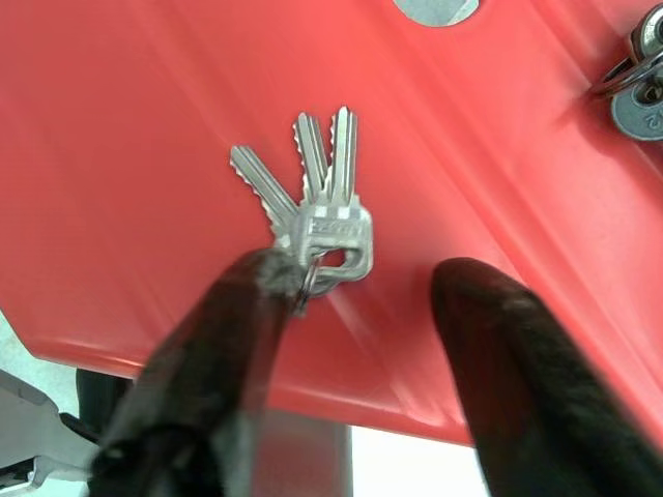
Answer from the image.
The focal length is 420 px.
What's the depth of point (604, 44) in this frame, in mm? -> About 116 mm.
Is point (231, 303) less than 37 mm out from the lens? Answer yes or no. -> No.
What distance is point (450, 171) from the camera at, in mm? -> About 114 mm.
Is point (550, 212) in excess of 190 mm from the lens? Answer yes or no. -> No.
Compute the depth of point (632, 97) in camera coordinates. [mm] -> About 107 mm.
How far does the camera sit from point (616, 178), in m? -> About 0.114 m.
